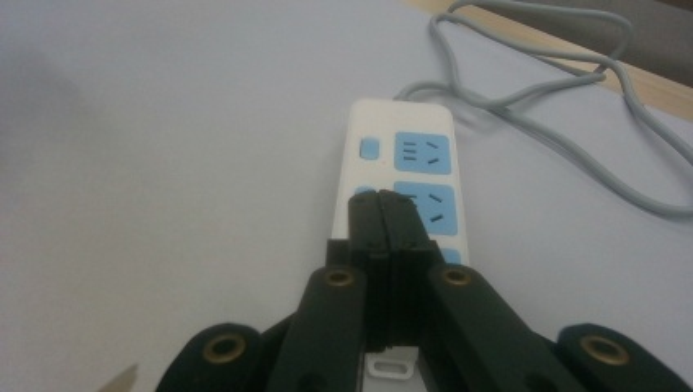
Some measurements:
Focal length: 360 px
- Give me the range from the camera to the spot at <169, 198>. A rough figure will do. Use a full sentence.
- The estimated depth of the spot at <169, 198> from the camera is 0.23 m.
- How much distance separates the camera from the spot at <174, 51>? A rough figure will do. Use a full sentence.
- The image puts the spot at <174, 51> at a depth of 0.33 m.
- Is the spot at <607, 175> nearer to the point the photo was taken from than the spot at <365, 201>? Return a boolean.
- false
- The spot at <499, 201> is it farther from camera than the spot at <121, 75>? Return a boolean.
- false
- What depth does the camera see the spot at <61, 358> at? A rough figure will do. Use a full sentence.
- The range from the camera to the spot at <61, 358> is 0.17 m.
